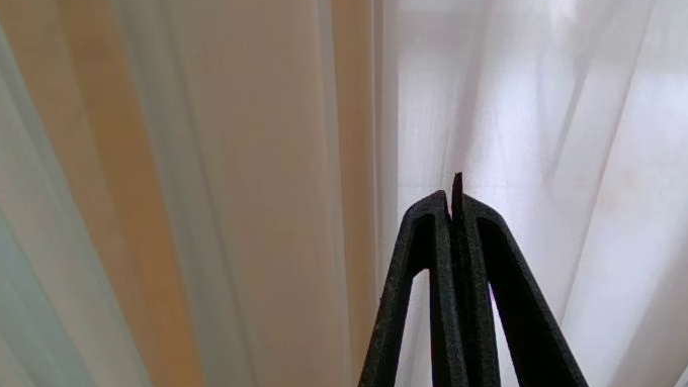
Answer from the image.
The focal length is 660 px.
Using depth, how far is the spot at (x=498, y=117) from the spot at (x=651, y=148)? 0.178 meters
Along the viewing direction, how far away is the spot at (x=327, y=201)? 0.552 meters
depth of the spot at (x=498, y=117) 0.637 meters
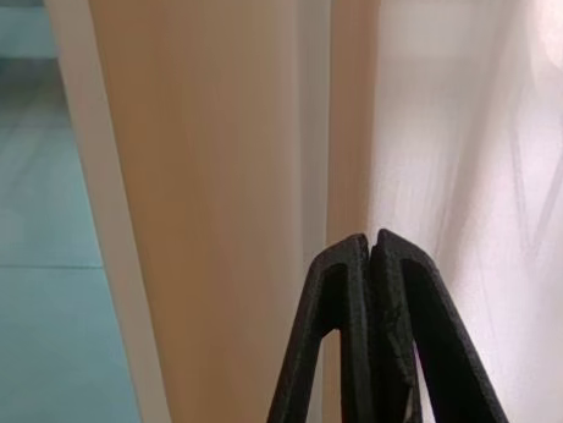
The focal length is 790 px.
Using depth, how far is the spot at (x=476, y=289) from the spot at (x=163, y=87)? 0.375 meters
Along the viewing direction, how far away is the spot at (x=163, y=87)? 0.471 meters
depth of the spot at (x=337, y=18) 0.424 meters
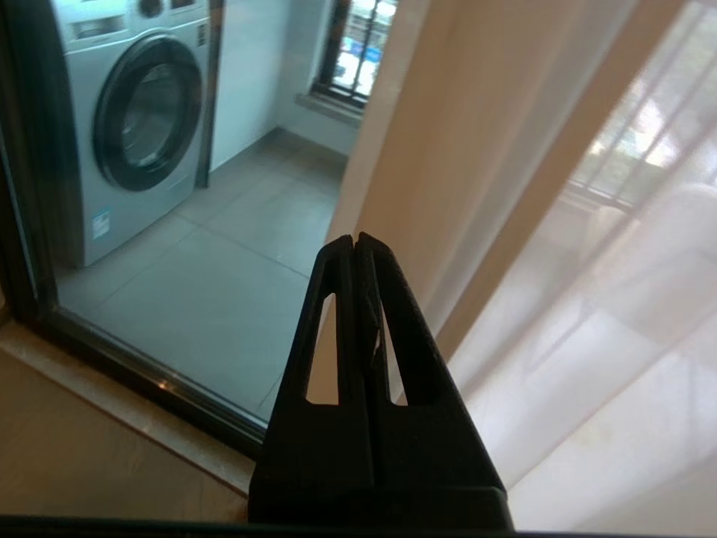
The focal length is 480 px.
Using depth, how far is the spot at (x=163, y=329) from the spot at (x=502, y=302)? 1.003 meters
Along the viewing direction, how far away is the spot at (x=502, y=302)? 0.619 meters
depth of the spot at (x=554, y=197) 0.418 meters
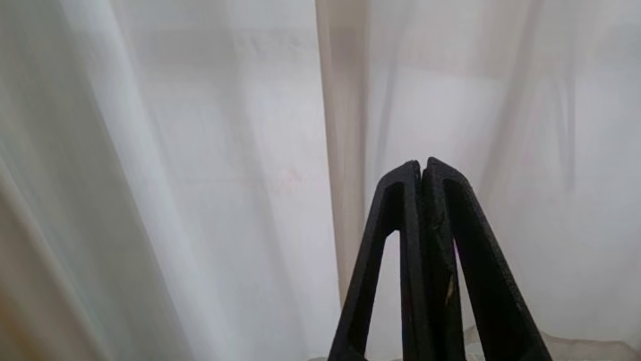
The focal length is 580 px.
Using depth, how far is the spot at (x=158, y=60) from the spot at (x=102, y=154)? 0.151 meters
Along the viewing direction, how far away is the spot at (x=89, y=330)? 0.809 meters
depth of the spot at (x=102, y=154) 0.698 meters
